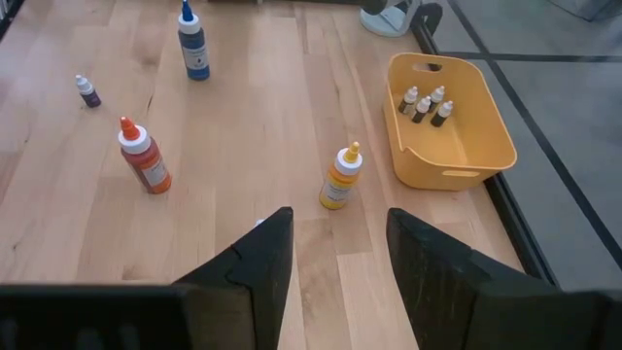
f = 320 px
Question: Please say which is closer to the gripper's fingertips: the orange bottle near 139,147 or the yellow bottle near 342,176.
1. the orange bottle
2. the yellow bottle
Answer: 2

Question: Are the robot's fingers to the left of the yellow bin near 450,156?
1. No
2. Yes
Answer: 2

Question: Suppose the orange bottle near 139,147 doesn't move. Would the yellow bin near 450,156 have to travel farther from the camera or closer to the camera to reach it?
1. closer
2. farther
Answer: 1

